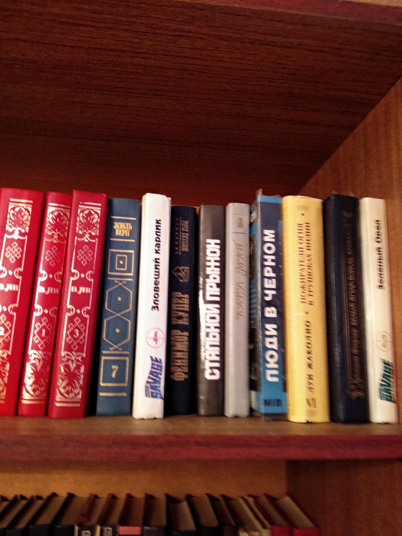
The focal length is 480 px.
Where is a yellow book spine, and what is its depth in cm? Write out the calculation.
Location: (304, 309)
Edges: (301, 197), (309, 421)
Apparent size = √((309 - 301)² + (421 - 197)²) = 224 px
True size ≈ 20.7 cm
Depth = focal length · true size / apparent size = 480 · 20.7 / 224 = 44.4 cm
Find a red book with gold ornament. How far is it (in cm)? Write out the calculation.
Location: (78, 306)
Edges: (65, 417), (91, 193)
Apparent size = √((91 - 65)² + (417 - 193)²) = 226 px
True size ≈ 20.1 cm
Depth = focal length · true size / apparent size = 480 · 20.1 / 226 = 42.7 cm
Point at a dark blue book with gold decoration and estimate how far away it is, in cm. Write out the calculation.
Location: (344, 311)
Edges: (339, 195), (350, 422)
Apparent size = √((350 - 339)² + (422 - 195)²) = 227 px
True size ≈ 21.1 cm
Depth = focal length · true size / apparent size = 480 · 21.1 / 227 = 44.6 cm
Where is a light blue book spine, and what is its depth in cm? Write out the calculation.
Location: (267, 309)
Edges: (264, 196), (270, 417)
Apparent size = √((270 - 264)² + (417 - 196)²) = 221 px
True size ≈ 20.3 cm
Depth = focal length · true size / apparent size = 480 · 20.3 / 221 = 44.1 cm
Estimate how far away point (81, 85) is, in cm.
46.5
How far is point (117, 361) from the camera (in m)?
0.433
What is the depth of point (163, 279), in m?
0.444
